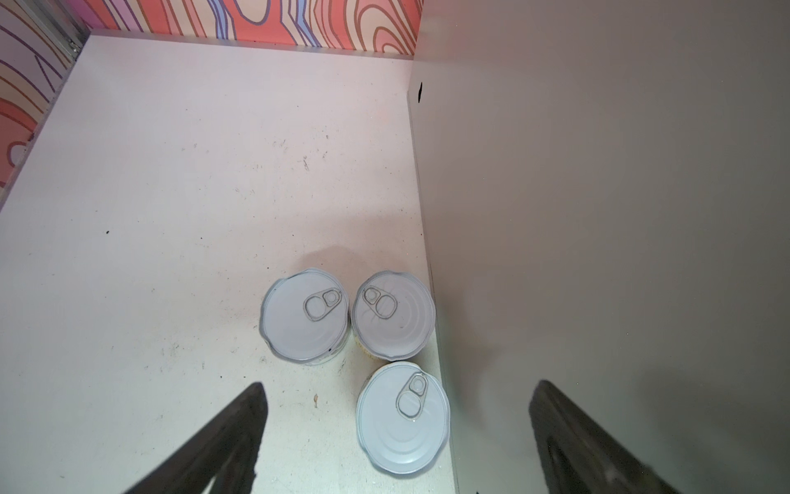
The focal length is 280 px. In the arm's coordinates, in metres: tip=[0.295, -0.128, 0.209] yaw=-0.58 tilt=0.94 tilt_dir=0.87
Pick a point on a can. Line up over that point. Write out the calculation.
Can: at (303, 326)
Where the gripper would land: (368, 395)
Error right in the image ≈ -0.056 m
Error up in the image ≈ 0.049 m
Image right, in the arm's axes = (cos(yaw), sin(yaw)) = (cos(-0.58), sin(-0.58)) = (0.836, -0.548)
Image up, in the arm's axes = (-sin(yaw), cos(yaw)) = (0.548, 0.836)
Move = error right × image right + error up × image up = -0.056 × (0.836, -0.548) + 0.049 × (0.548, 0.836) = (-0.020, 0.072) m
New position = tip + move = (0.295, -0.128) + (-0.020, 0.072) = (0.275, -0.056) m
Length of the move = √((-0.020)² + 0.072²) = 0.075 m
Already lined up (within 0.02 m)? 0.075 ≥ 0.02, so no
